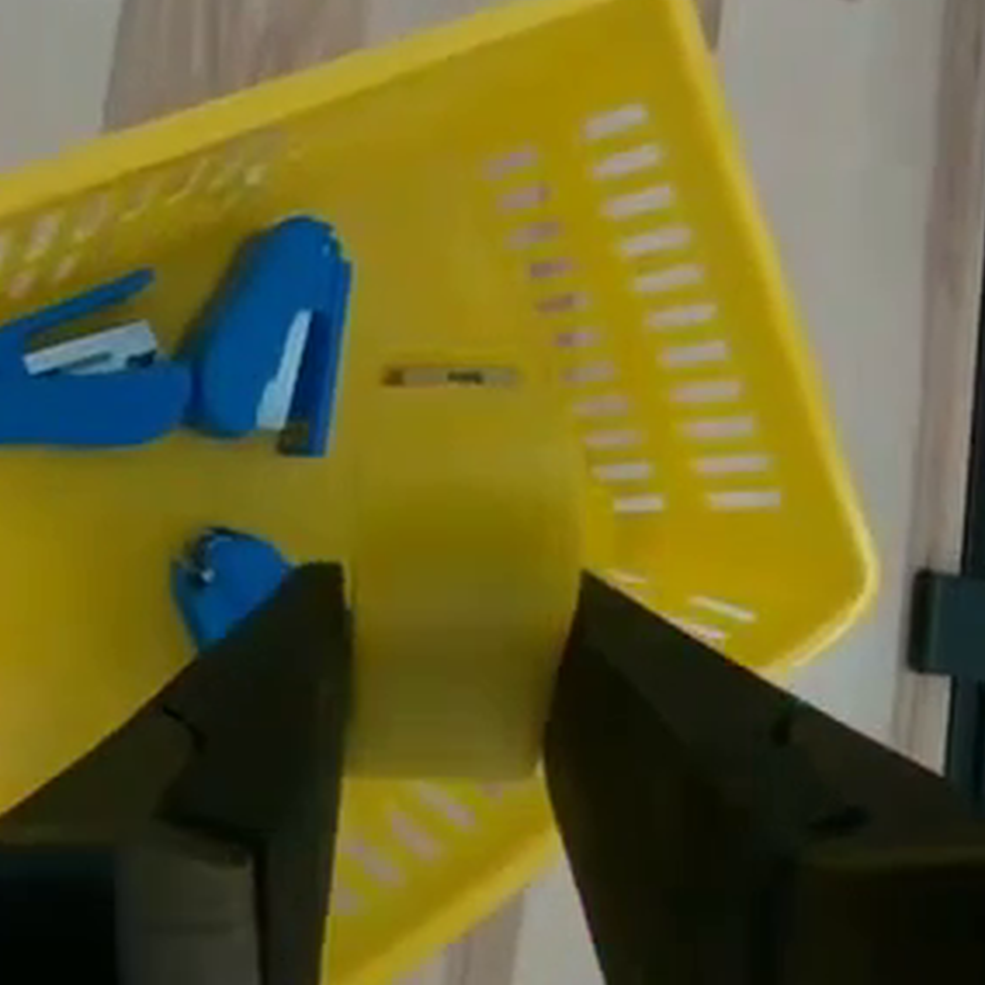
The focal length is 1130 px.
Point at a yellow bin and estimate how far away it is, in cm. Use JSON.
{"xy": [750, 438], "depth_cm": 19.4}
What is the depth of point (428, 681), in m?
0.090
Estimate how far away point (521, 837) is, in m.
0.161
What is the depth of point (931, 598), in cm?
27.4
